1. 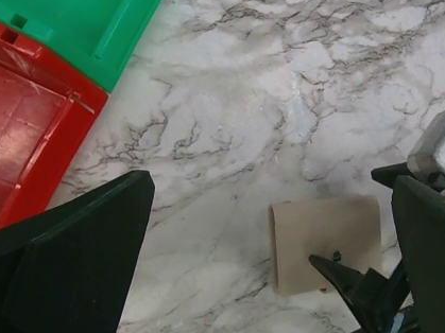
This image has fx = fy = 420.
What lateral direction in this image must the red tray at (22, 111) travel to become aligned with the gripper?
right
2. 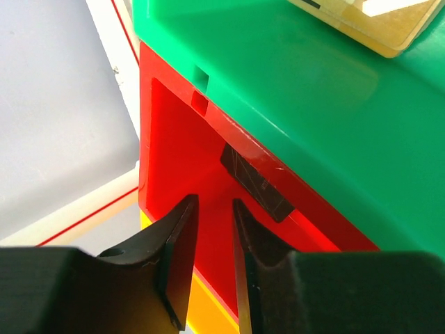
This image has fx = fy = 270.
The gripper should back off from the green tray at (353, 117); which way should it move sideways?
left
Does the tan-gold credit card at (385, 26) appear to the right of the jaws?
Yes.
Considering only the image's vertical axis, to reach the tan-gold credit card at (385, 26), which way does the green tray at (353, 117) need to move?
up
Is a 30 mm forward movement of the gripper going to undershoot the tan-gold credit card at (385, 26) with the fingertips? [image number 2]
No.
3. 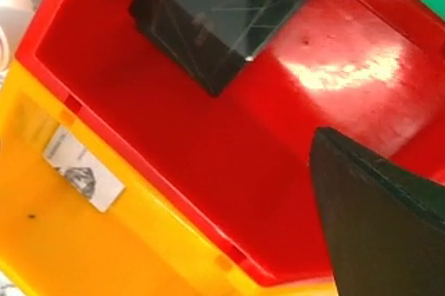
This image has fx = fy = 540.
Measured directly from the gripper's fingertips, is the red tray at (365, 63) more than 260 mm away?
No.
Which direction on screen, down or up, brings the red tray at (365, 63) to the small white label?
down
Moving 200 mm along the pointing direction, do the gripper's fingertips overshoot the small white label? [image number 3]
Yes.
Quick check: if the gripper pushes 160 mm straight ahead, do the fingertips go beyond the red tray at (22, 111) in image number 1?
Yes.
